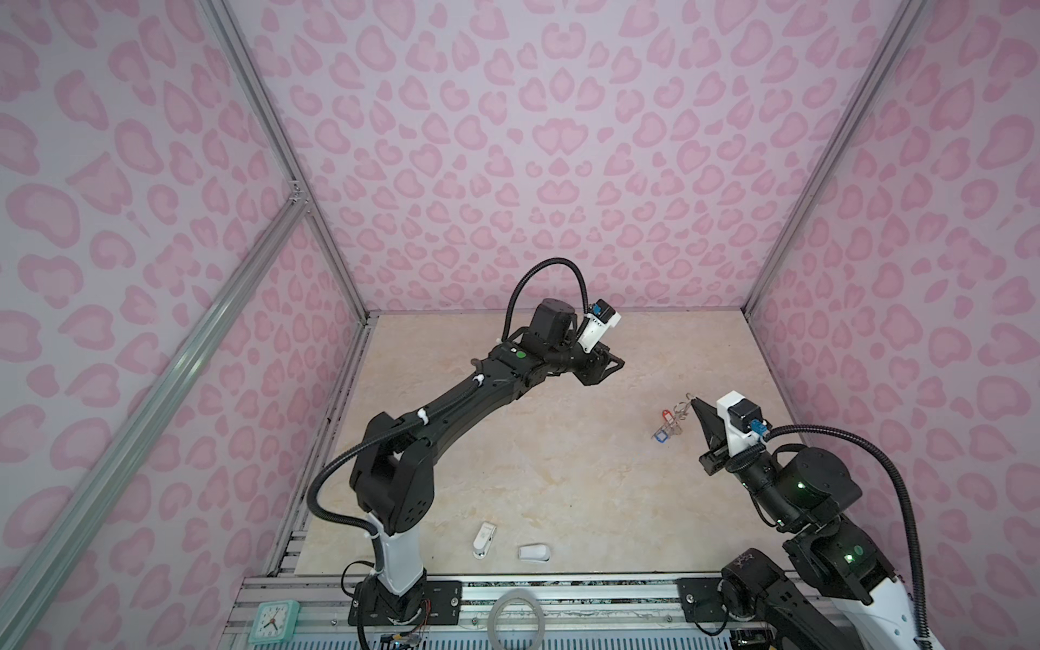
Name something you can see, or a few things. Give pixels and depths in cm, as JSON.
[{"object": "white clip device", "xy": [482, 541], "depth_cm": 78.5}, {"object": "small mint green clock", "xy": [283, 613], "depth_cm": 72.0}, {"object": "aluminium base rail", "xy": [606, 609], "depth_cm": 74.4}, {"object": "white rounded plastic piece", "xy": [532, 552], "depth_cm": 78.6}]
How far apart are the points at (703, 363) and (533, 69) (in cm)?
81.3
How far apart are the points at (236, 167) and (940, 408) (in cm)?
133.3
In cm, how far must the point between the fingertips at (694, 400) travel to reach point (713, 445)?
7.7
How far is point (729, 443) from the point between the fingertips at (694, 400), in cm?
11.2
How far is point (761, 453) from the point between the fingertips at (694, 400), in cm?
12.5
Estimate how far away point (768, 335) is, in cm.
117.6
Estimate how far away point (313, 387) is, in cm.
102.5
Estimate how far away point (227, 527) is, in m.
0.75
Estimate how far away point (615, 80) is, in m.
0.80
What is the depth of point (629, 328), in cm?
118.9
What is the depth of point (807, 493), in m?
0.47
